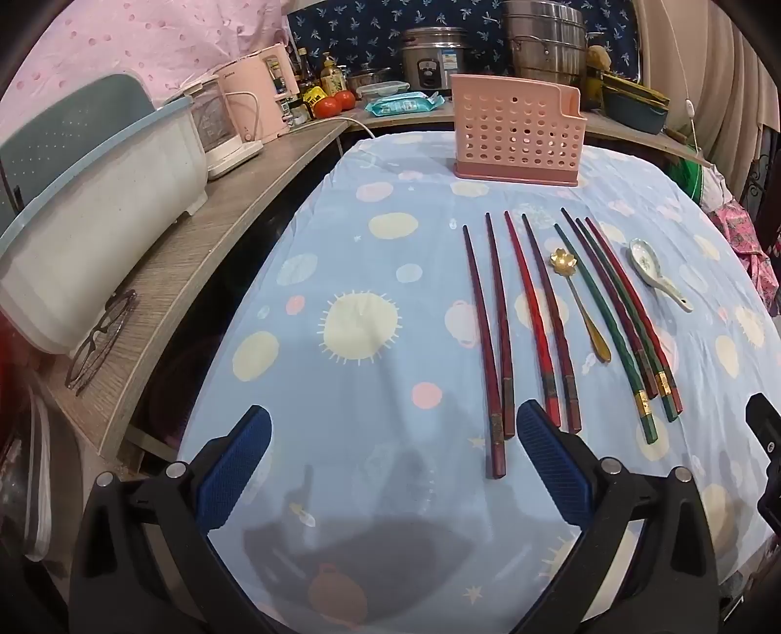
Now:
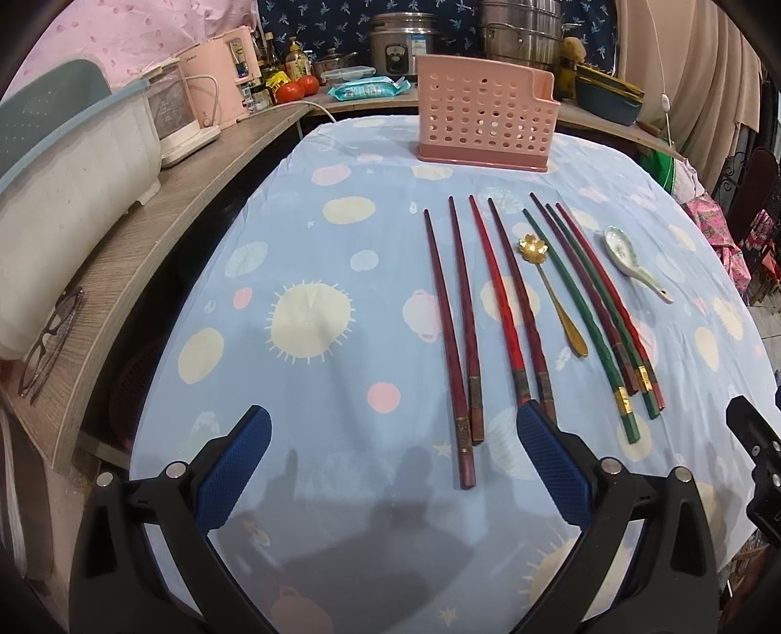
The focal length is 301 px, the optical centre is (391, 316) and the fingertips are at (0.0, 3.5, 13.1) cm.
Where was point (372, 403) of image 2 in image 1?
[416, 401]
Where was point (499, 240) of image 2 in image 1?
[531, 254]
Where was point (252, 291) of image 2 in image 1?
[304, 299]
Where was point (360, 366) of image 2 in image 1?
[406, 367]
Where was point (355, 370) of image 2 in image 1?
[401, 371]
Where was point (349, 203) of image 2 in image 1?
[393, 218]
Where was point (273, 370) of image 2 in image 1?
[324, 370]
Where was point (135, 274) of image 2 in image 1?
[190, 280]
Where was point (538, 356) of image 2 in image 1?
[565, 361]
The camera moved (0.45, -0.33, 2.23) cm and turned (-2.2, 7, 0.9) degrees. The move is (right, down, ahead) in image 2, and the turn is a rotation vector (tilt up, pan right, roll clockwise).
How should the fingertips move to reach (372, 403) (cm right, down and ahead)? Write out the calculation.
Same point in image 1: (416, 401)
Lens distortion: small
Corrected for the turn = (416, 401) rotated by (2.2, -7, -0.9) degrees = (380, 388)
Shift in y = 388 − 403 = -15 px
Pixels from centre = 388 − 316 = 72 px
Depth = (focal length × move down − pixels from centre × move ahead) ÷ shift = (301 × (-0.33) − 72 × 2.23) ÷ (-15) = (-99.33 − 160.56) ÷ (-15) = -259.89 ÷ (-15) = 17.3 cm
Right of the camera ≈ -1.1 cm
Down from the camera ≈ 5.2 cm
From the fingertips = (right, down, depth) − fingertips = (-1.1, 5.2, 17.3) − (0.0, 3.5, 13.1) = (-1.1, 1.7, 4.2) cm
If I closed now, would that point be between the fingertips? no
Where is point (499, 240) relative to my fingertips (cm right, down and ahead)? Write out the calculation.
Same point in image 1: (531, 254)
Lens distortion: too large to triangulate
Estimated depth ≈ 24.8 cm
Right of the camera ≈ 9.5 cm
Down from the camera ≈ -6.7 cm
From the fingertips = (right, down, depth) − fingertips = (9.5, -6.7, 24.8) − (0.0, 3.5, 13.1) = (9.5, -10.2, 11.7) cm
If I closed now, would that point be between the fingertips? no
